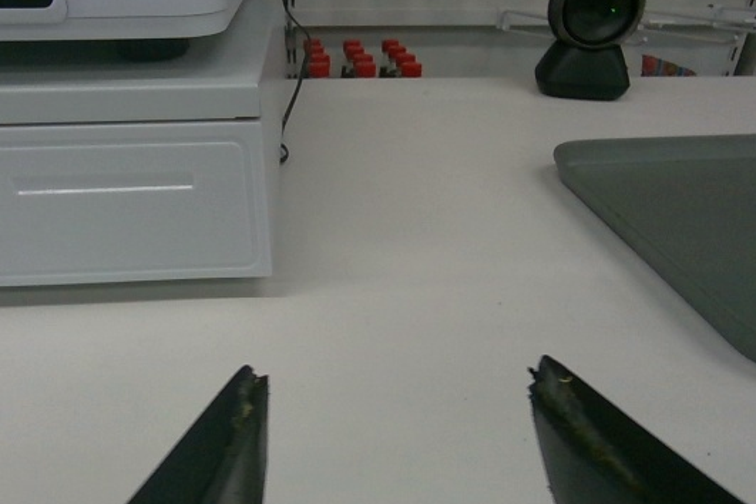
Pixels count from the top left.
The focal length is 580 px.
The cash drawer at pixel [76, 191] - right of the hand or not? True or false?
False.

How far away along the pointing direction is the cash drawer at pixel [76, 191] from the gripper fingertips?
0.162 m.

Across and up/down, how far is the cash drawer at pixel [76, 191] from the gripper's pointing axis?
0.126 m left / 0.038 m down.

